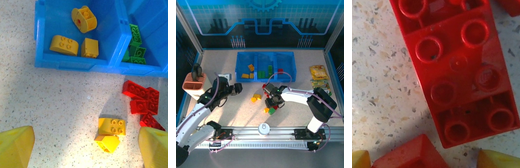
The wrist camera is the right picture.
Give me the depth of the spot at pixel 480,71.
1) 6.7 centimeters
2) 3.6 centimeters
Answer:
1
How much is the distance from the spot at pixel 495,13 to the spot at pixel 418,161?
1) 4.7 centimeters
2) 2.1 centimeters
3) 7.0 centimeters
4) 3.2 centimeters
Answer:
3
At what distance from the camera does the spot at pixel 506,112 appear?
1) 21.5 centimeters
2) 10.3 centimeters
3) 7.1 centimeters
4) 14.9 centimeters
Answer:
3
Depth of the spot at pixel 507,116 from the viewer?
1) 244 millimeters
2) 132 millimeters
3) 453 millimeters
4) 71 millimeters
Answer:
4
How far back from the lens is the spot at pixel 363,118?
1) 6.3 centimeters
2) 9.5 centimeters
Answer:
2
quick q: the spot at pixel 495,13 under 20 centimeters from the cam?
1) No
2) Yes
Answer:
2
